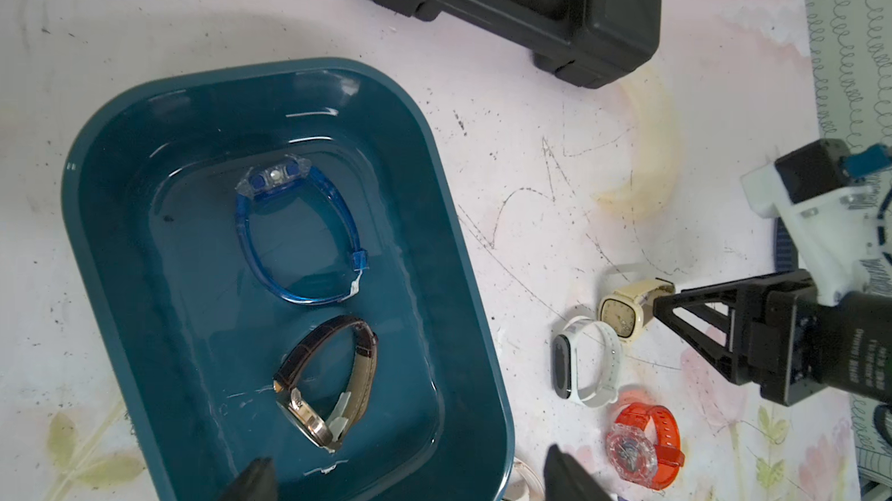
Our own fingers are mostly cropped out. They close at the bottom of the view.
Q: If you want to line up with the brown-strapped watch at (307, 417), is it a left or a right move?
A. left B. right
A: A
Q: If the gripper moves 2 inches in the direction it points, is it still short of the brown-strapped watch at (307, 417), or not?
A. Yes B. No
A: A
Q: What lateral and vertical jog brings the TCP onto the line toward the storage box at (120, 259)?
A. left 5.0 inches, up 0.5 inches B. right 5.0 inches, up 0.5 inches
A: A
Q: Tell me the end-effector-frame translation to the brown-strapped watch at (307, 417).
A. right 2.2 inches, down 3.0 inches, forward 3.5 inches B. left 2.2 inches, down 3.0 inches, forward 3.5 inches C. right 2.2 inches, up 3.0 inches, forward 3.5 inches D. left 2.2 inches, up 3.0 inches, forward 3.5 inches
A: B
